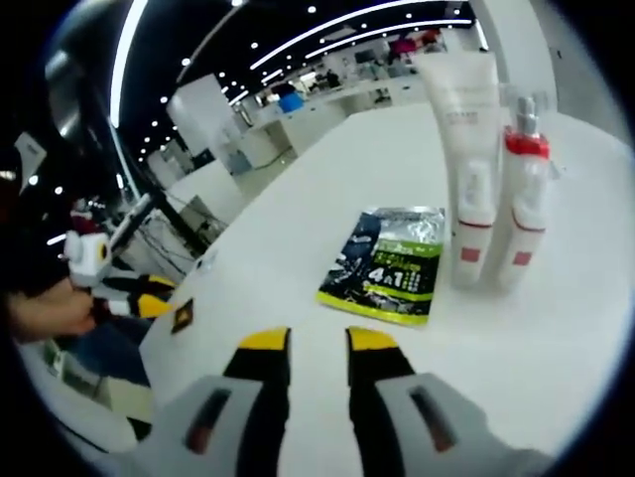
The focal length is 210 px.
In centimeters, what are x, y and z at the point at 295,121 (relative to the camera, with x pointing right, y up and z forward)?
(-31.6, 153.2, 247.9)

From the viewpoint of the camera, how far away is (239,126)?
126.44 inches

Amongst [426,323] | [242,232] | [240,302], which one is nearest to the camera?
[426,323]

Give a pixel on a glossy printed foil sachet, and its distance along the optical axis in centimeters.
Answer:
[387,276], 19.9 centimeters

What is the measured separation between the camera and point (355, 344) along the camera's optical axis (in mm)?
91

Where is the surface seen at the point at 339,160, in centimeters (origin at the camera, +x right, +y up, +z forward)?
(5.1, 18.3, 47.9)

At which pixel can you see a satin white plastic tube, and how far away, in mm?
(464, 150), 107 mm

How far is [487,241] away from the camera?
0.11 metres

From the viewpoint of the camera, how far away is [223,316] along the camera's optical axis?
0.831 feet

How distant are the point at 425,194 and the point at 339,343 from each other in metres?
0.23

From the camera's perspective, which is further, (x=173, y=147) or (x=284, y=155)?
(x=173, y=147)

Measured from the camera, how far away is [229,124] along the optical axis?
3182 mm

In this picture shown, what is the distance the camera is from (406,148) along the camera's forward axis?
1.303ft

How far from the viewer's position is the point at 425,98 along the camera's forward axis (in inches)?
59.38

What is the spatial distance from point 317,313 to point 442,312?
12.3cm

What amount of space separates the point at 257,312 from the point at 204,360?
0.10 metres

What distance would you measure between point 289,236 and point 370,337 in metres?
0.25

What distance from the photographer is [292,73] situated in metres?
4.35

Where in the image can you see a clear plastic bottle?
[525, 199]

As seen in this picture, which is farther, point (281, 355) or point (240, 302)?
point (240, 302)
